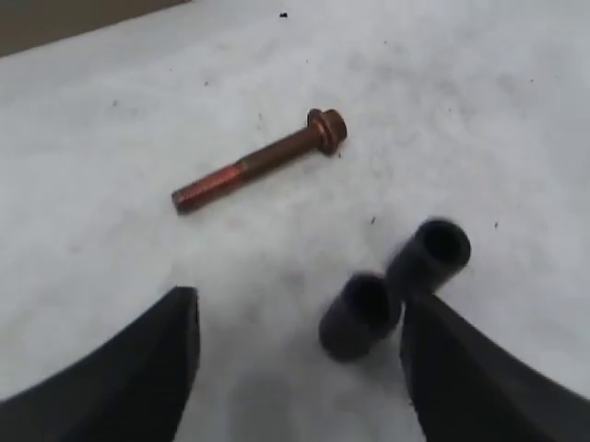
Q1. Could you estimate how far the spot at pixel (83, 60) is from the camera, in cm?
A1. 20.0 cm from the camera.

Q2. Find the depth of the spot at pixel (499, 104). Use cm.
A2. About 22.0 cm.

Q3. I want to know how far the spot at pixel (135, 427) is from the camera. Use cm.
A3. Somewhere near 7.9 cm.

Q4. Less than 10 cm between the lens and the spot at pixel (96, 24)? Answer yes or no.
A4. No.

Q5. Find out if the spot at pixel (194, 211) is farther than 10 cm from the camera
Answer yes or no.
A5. Yes.

